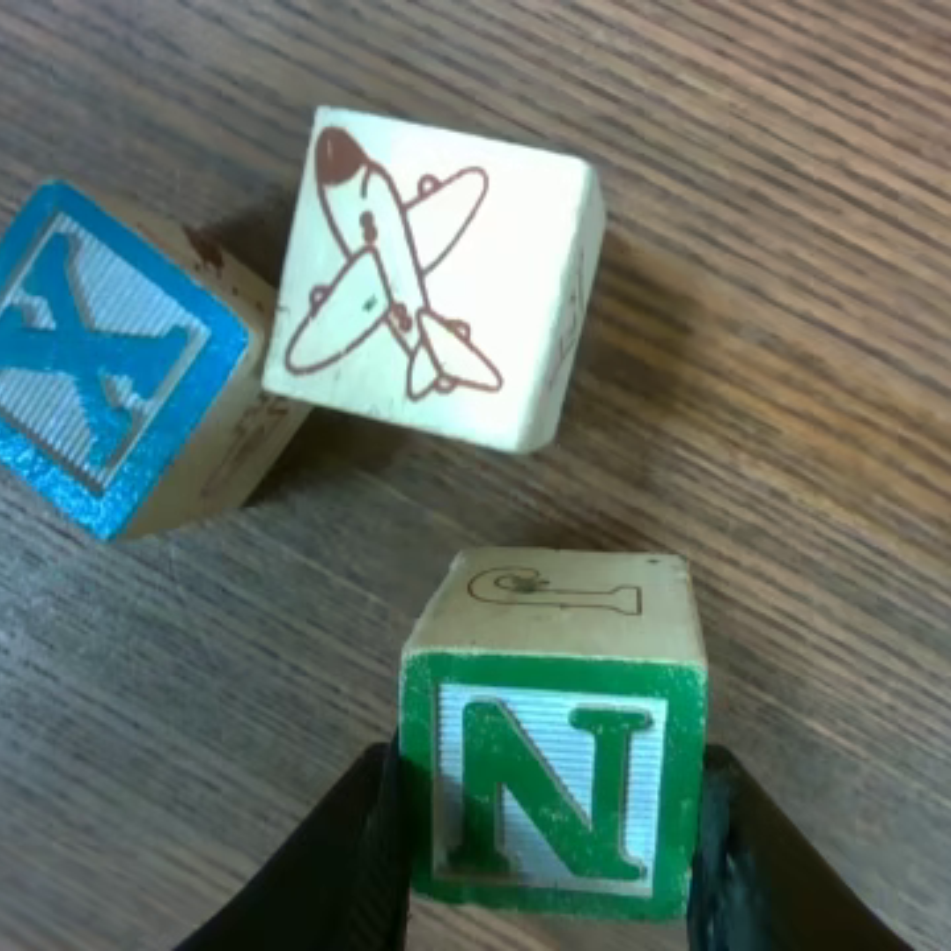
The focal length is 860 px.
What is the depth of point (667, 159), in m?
0.113
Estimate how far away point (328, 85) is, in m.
0.118
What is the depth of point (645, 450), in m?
0.116
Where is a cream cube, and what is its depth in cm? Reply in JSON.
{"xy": [450, 223], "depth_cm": 8.6}
